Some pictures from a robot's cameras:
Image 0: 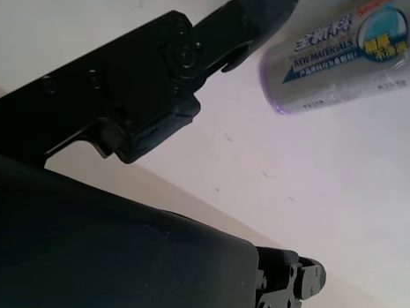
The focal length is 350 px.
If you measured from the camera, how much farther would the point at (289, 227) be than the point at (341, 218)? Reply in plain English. Subtracting the depth of the point at (341, 218) from that of the point at (289, 227) gives 10.2 cm.
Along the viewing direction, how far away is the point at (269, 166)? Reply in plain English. Relative to the camera, the point at (269, 166) sits at a depth of 40.2 cm.
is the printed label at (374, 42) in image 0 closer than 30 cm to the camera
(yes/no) Yes.
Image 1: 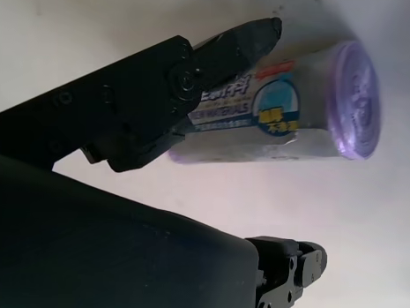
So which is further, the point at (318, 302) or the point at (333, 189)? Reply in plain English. From the camera's viewpoint, the farther of the point at (318, 302) and the point at (333, 189) is the point at (318, 302).
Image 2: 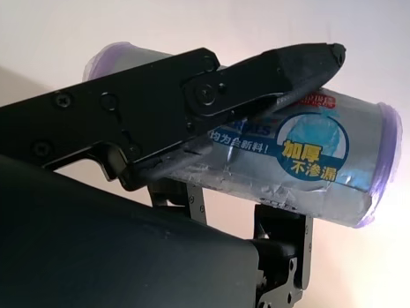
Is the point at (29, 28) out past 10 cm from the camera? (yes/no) Yes.
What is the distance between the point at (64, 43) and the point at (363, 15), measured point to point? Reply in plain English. The distance separating the point at (64, 43) and the point at (363, 15) is roughly 22.9 cm.
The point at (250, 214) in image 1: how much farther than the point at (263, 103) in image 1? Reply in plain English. Depth-wise, the point at (250, 214) in image 1 exceeds the point at (263, 103) in image 1 by 17.7 cm.
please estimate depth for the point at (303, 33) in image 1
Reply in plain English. The picture puts the point at (303, 33) in image 1 at a depth of 16.1 cm.
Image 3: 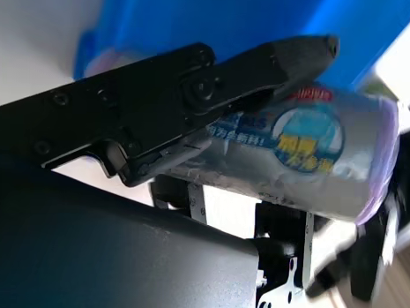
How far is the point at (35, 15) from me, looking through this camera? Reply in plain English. The range from the camera to the point at (35, 15) is 21.9 cm.
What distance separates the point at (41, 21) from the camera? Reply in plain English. Along the camera's viewing axis, the point at (41, 21) is 22.2 cm out.
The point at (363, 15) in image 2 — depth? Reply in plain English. Relative to the camera, the point at (363, 15) in image 2 sits at a depth of 18.9 cm.
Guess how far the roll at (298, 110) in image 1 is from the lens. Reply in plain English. The roll at (298, 110) in image 1 has a depth from the camera of 14.5 cm.
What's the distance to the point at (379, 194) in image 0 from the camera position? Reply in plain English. From where the picture was taken, the point at (379, 194) in image 0 is about 33.3 cm away.
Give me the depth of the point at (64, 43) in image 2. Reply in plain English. The distance from the camera to the point at (64, 43) in image 2 is 29.3 cm.
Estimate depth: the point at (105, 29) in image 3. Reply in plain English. The camera sees the point at (105, 29) in image 3 at a depth of 23.7 cm.
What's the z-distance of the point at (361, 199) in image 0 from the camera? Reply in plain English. In camera coordinates, the point at (361, 199) in image 0 has a depth of 35.7 cm.
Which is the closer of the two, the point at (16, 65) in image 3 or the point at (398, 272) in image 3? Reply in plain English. The nearer to the camera, of the point at (16, 65) in image 3 and the point at (398, 272) in image 3, is the point at (16, 65) in image 3.
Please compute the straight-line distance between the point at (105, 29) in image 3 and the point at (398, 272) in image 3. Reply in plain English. Taking depth into account, the point at (105, 29) in image 3 and the point at (398, 272) in image 3 are 250.4 cm apart.
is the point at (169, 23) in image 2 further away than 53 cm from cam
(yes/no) No.
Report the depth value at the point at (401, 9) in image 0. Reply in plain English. The camera sees the point at (401, 9) in image 0 at a depth of 15.2 cm.
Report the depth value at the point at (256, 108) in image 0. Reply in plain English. The distance from the camera to the point at (256, 108) in image 0 is 32.7 cm.
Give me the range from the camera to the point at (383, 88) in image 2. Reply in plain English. Seen from the camera, the point at (383, 88) in image 2 lies at a depth of 20.9 cm.
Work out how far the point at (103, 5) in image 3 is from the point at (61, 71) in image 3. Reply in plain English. Measured in 3D, the distance from the point at (103, 5) in image 3 to the point at (61, 71) in image 3 is 5.7 cm.
